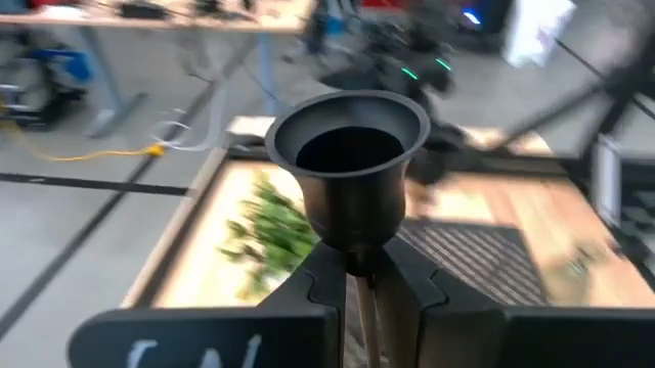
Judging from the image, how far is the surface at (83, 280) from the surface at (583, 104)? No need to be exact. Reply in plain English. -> From the surface at (83, 280) to the surface at (583, 104) it is 72 in.
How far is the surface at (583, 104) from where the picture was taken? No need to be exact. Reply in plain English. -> Seen from the camera, the surface at (583, 104) lies at a depth of 23 in.
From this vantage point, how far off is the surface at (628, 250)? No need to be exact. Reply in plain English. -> The estimated depth of the surface at (628, 250) from the camera is 21 in.
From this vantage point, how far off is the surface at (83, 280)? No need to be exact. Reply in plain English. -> The scene depth at the surface at (83, 280) is 56 in.
